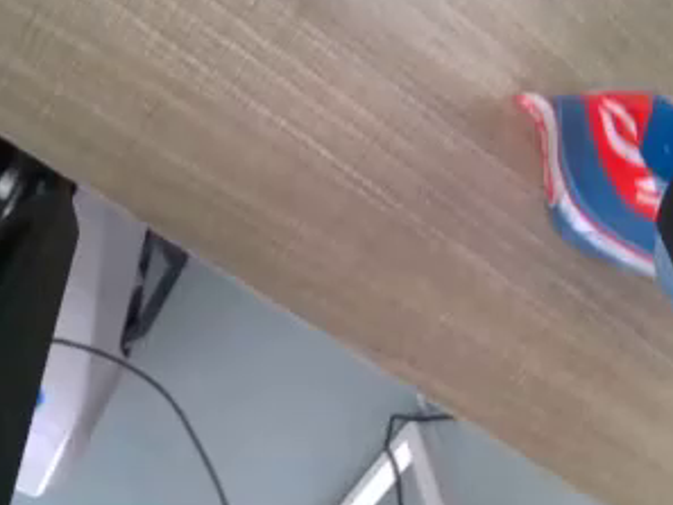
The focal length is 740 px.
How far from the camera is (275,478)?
4.290ft

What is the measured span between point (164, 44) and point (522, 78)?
141 mm

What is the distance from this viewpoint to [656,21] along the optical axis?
0.294 m

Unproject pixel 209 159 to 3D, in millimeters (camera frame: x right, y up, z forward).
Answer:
(-51, 38, 297)

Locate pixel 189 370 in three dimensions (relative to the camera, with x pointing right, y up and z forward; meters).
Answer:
(-0.246, -0.196, 1.227)

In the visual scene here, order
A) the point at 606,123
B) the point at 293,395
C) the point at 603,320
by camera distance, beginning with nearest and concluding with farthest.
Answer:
the point at 606,123
the point at 603,320
the point at 293,395

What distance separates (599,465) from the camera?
1.190 feet

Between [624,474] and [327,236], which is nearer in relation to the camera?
[327,236]

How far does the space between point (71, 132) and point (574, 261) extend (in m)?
0.217

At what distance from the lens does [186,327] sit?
119.9cm

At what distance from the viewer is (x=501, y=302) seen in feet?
1.080

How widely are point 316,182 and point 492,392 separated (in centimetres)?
12.9

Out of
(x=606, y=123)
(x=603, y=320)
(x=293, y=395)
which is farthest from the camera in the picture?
(x=293, y=395)

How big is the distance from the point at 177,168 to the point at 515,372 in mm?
176

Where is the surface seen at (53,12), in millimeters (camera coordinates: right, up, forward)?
(-107, 90, 273)

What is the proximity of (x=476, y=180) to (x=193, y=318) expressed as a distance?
37.09 inches

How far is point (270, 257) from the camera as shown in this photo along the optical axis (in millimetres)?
314

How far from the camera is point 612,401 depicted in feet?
1.152

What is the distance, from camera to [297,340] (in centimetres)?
121.7

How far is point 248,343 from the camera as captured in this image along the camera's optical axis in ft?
3.989

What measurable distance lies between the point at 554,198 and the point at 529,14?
0.072 meters

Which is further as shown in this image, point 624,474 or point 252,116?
point 624,474

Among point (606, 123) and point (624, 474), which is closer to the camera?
point (606, 123)
